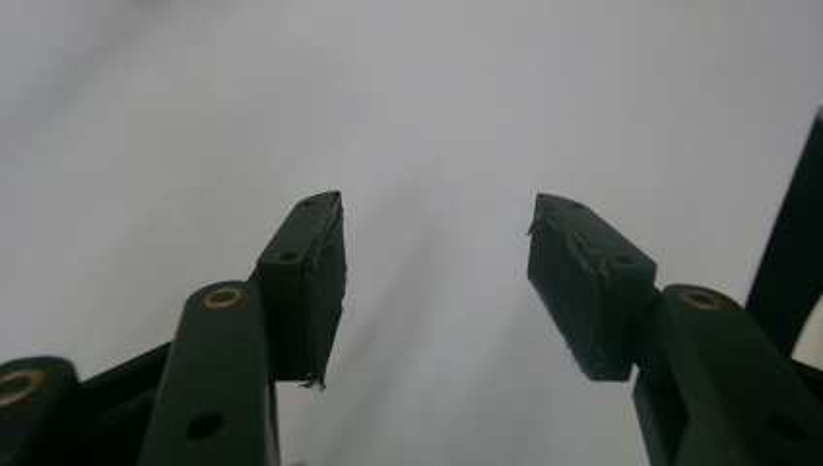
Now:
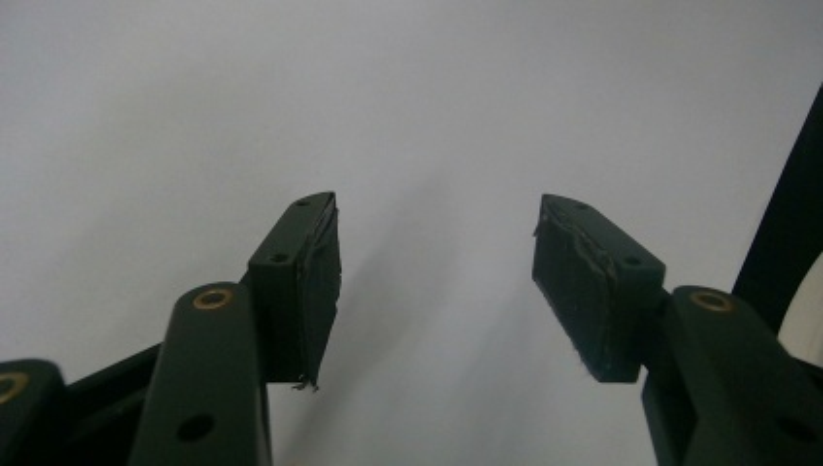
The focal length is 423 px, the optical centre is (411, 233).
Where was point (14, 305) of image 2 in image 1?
hidden
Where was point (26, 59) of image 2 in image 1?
[67, 171]
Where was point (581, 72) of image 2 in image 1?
[570, 144]
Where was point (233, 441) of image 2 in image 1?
on the gripper
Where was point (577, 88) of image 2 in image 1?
[567, 159]
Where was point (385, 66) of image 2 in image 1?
[385, 153]
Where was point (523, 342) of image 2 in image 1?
[524, 413]
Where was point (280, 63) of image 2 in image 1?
[289, 157]
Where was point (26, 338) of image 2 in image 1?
hidden
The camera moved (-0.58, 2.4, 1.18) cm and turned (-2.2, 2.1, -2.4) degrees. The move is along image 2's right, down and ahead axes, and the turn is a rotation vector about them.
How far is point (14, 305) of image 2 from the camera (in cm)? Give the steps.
Same point in image 1: hidden, so can't triangulate
Depth ≈ 12.5 cm
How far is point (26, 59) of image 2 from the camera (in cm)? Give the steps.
Same point in image 1: (67, 171)
Lens distortion: small
Without the rotation = (67, 171) rotated by (2.2, -2.1, 2.4) degrees = (41, 137)
Parallax in y = 137 - 59 = 78 px
Pixels from centre = 137 - 233 = -96 px
Depth = (focal length · move down - pixels from centre · move ahead) / parallax = (423 · 2.4 - (-96) · 1.18) / 78 = (1015.2 - (-113.28)) / 78 = 1128.48 / 78 = 14.5 cm
